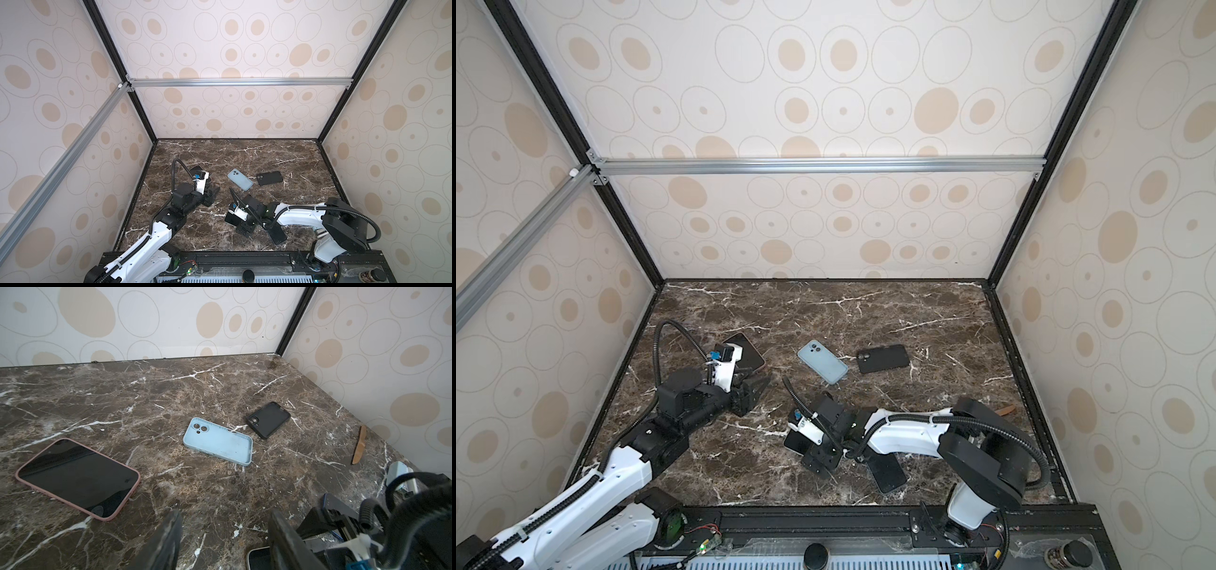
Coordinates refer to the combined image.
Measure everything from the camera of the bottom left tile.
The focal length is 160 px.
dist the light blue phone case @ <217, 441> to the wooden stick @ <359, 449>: 0.428 meters
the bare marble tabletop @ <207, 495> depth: 0.277 meters
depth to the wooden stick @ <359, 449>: 0.463 meters
